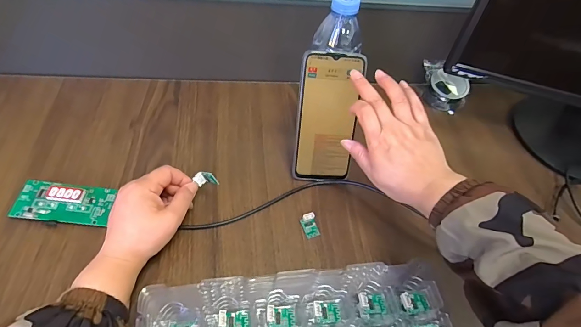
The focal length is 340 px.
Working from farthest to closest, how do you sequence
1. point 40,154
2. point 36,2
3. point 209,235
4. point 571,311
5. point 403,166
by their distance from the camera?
point 36,2, point 40,154, point 209,235, point 403,166, point 571,311

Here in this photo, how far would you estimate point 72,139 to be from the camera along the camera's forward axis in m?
0.451

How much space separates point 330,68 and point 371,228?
0.662 feet

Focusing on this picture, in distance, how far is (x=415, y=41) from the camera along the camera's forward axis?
560mm

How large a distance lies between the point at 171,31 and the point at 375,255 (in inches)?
17.93

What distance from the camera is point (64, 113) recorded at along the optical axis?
0.475 metres

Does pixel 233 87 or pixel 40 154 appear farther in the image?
pixel 233 87

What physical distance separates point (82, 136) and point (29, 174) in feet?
0.252

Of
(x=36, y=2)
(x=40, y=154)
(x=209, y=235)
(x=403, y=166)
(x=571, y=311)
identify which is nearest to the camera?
(x=571, y=311)

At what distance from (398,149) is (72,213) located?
1.179 feet

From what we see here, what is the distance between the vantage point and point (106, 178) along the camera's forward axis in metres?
0.417

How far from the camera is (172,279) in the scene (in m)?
0.352

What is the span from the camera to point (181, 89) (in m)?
0.537

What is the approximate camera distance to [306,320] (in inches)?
11.98

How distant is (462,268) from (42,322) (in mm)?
345

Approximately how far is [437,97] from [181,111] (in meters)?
0.424

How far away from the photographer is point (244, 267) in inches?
14.56

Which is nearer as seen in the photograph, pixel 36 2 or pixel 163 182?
pixel 163 182

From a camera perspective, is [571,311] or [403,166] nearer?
[571,311]

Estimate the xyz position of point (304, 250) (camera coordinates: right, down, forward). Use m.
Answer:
(0.016, 0.101, 0.393)

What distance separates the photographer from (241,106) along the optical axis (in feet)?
1.739

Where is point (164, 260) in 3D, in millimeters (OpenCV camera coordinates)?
(-136, 104, 364)

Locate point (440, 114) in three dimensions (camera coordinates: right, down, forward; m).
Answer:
(0.258, -0.085, 0.580)
